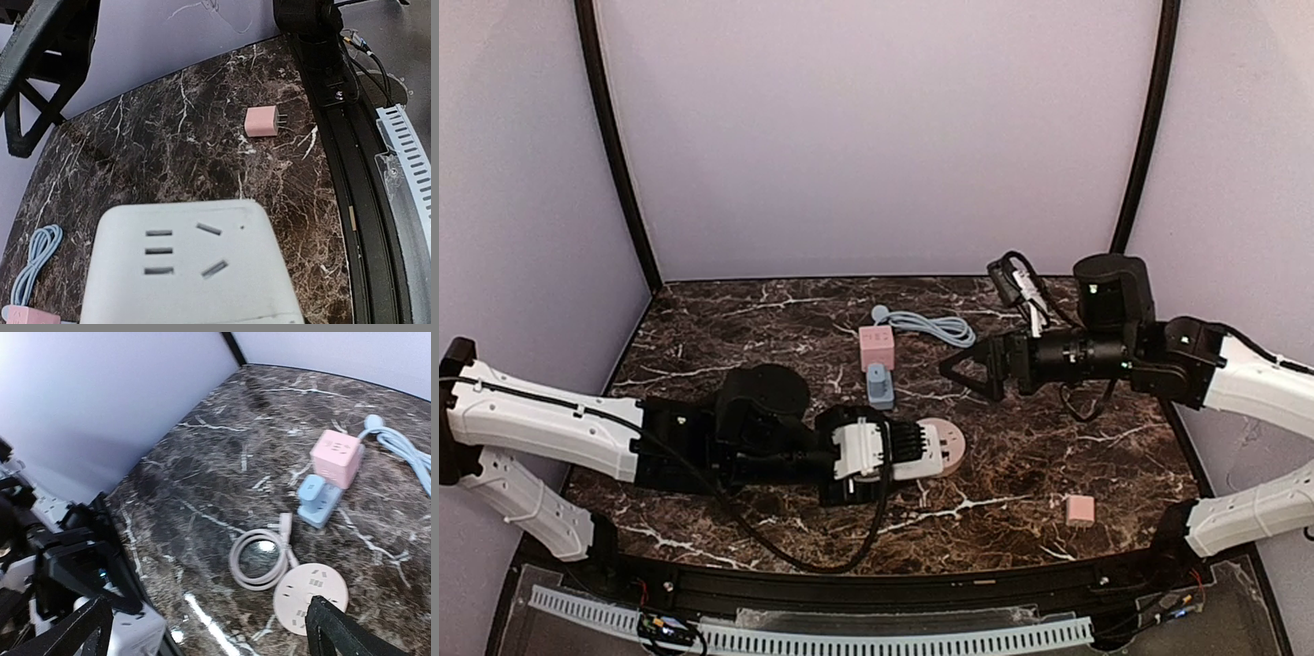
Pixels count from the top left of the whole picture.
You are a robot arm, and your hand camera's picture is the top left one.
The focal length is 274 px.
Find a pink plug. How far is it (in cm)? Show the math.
Location: (262, 121)
Opposite edges: (265, 106), (266, 137)
Size in the image = sqrt((266 - 265)^2 + (137 - 106)^2) = 31 px
Real size ≈ 4.3 cm
Distance from the camera = focal length * real size / size in the image = 274 * 4.3 / 31 = 38.0 cm
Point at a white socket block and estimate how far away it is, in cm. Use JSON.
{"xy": [193, 278], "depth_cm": 6.4}
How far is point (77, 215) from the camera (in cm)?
48.2
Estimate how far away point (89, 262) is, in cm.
40.1
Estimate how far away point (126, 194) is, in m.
0.448
